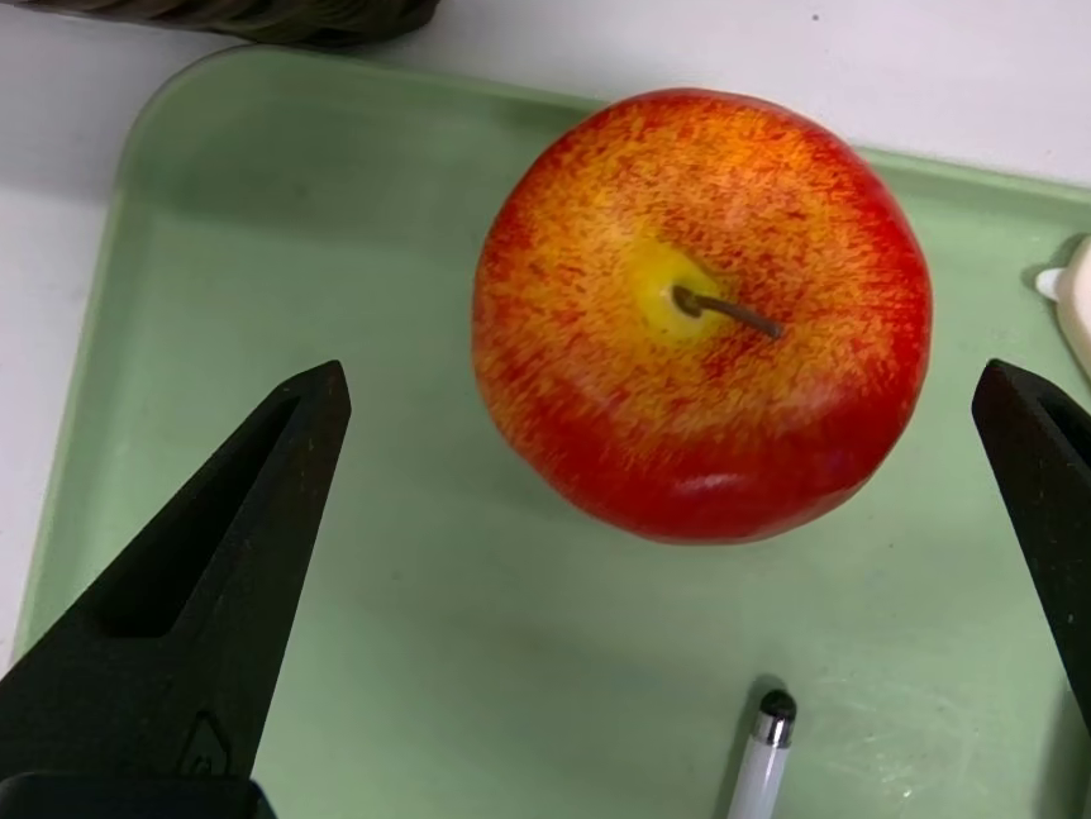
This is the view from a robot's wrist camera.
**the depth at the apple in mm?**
132mm

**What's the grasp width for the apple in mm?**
76mm

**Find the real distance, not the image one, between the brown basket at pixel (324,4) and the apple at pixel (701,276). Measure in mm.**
97mm

